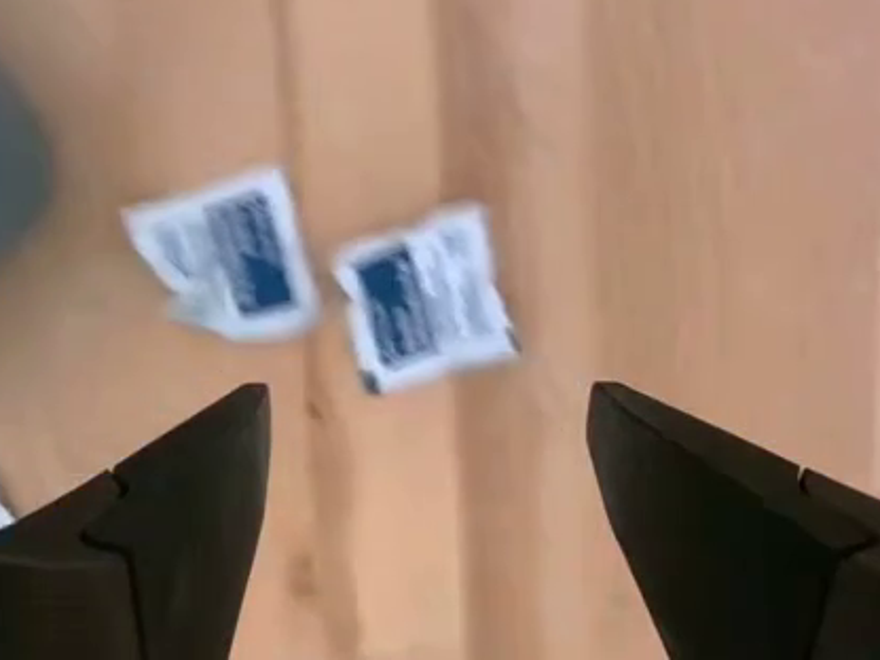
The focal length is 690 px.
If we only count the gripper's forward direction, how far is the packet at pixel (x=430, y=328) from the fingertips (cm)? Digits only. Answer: 9.2
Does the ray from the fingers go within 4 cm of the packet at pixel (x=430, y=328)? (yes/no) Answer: yes
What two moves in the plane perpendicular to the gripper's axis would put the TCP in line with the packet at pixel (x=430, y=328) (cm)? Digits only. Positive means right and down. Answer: [1.0, 2.7]
